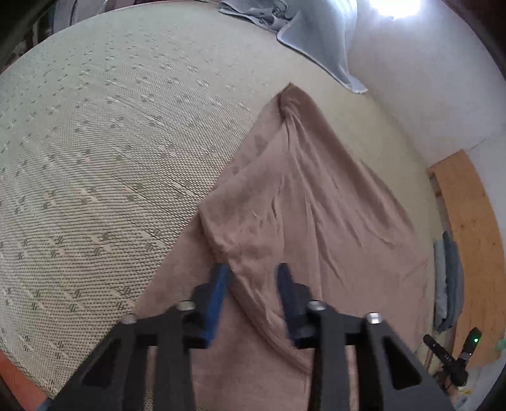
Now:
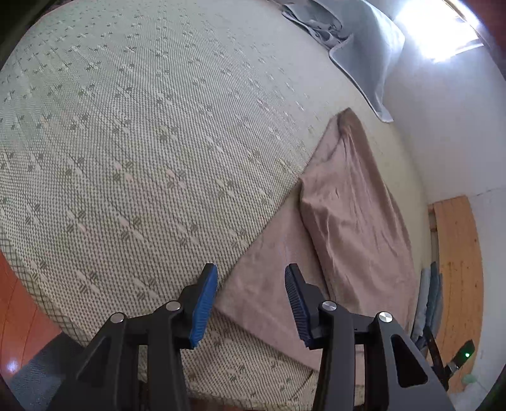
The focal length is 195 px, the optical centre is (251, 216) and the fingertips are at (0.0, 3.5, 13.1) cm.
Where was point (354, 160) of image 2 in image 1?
[303, 143]
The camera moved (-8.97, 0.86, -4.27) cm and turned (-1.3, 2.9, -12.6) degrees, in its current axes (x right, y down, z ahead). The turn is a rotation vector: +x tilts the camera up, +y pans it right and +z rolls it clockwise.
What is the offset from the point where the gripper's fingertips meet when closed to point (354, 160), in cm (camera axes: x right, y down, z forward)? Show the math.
Match in image 1: (303, 143)
Lens distortion: too large to triangulate
Estimated depth ≈ 26.6 cm
Right of the camera ≈ 16.2 cm
Down from the camera ≈ -8.7 cm
Offset = (right, down, depth) - fingertips = (16.2, -8.7, 26.6) - (0.0, 3.5, 13.1) = (16.2, -12.2, 13.5) cm
Would the fingertips close on that exact spot? no
